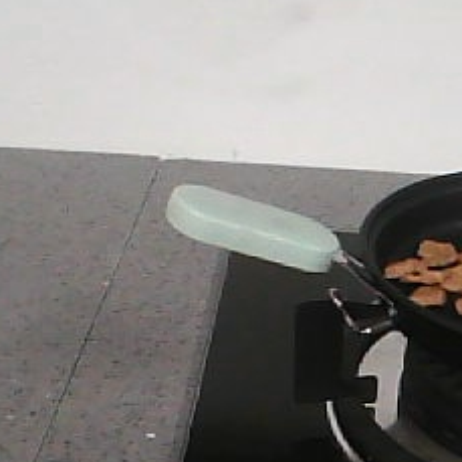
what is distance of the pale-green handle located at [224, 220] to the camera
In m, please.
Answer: 0.346
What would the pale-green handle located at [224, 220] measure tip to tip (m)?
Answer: 0.063
